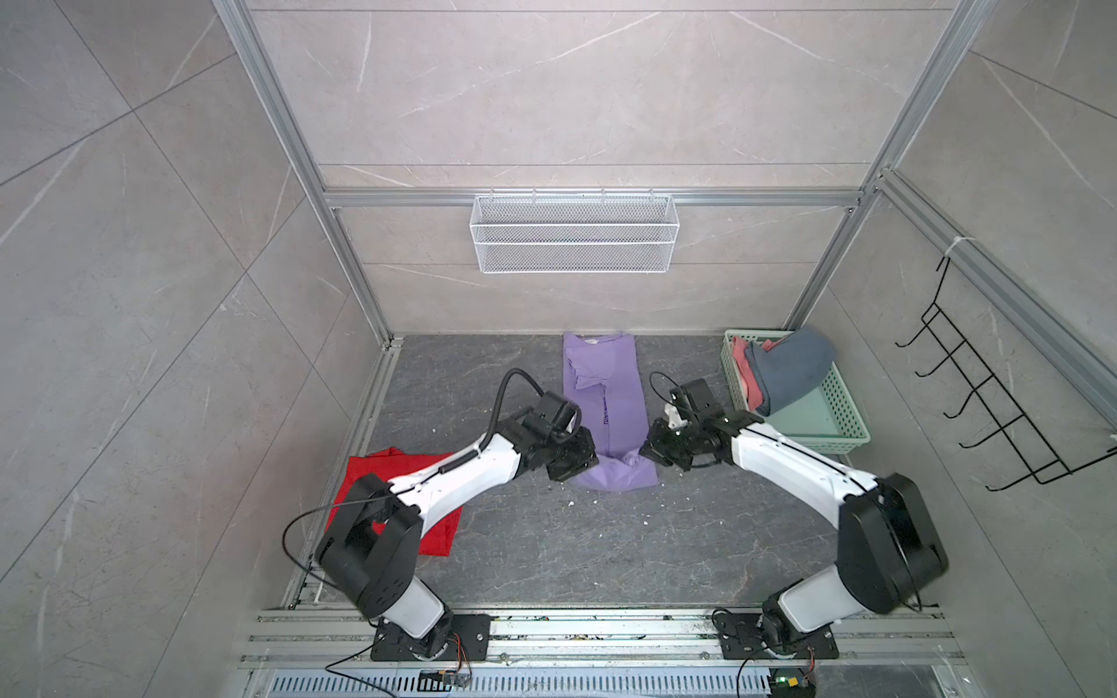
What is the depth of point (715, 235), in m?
1.030
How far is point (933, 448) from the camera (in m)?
0.800
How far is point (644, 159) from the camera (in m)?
0.882
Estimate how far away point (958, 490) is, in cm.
74.7
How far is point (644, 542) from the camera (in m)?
0.863
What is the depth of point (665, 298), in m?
1.175
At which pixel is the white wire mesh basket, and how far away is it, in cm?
(597, 242), 95.0 cm
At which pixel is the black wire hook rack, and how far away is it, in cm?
(984, 384), 68.9 cm
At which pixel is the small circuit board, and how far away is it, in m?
(427, 679), 0.735 m
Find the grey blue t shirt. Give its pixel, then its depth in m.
(792, 370), 1.014 m
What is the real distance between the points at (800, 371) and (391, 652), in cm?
102.6
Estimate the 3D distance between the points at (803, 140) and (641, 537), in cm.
87.3
